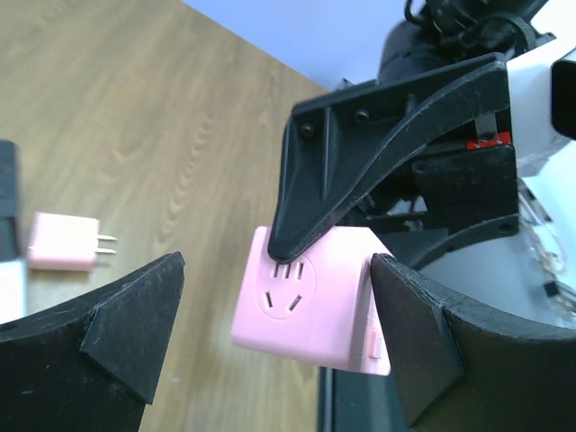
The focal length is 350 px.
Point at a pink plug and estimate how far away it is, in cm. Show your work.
Location: (307, 310)
Opposite edges: (309, 362), (326, 234)
Apparent size = √((326 - 309)² + (362 - 234)²) = 129 px
Actual size ≈ 5.3 cm
Depth = focal length · actual size / apparent size = 350 · 5.3 / 129 = 14.4 cm
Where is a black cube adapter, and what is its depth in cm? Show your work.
Location: (9, 159)
Opposite edges: (9, 141), (9, 260)
Apparent size = 260 - 141 = 119 px
Actual size ≈ 8.0 cm
Depth = focal length · actual size / apparent size = 350 · 8.0 / 119 = 23.5 cm
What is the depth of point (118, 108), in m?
0.397
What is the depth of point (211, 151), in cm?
43.7
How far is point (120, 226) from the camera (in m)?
0.325
